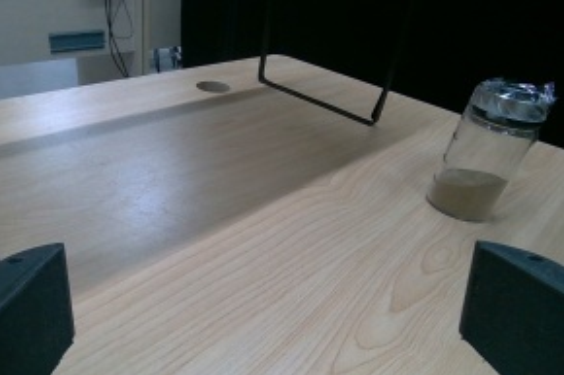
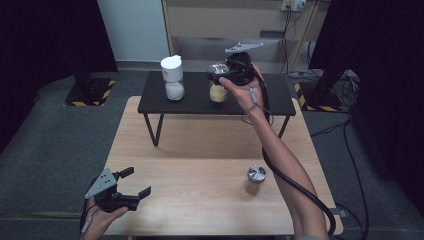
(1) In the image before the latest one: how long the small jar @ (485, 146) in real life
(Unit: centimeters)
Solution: 13.8
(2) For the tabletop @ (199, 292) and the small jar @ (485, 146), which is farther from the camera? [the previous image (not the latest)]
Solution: small jar
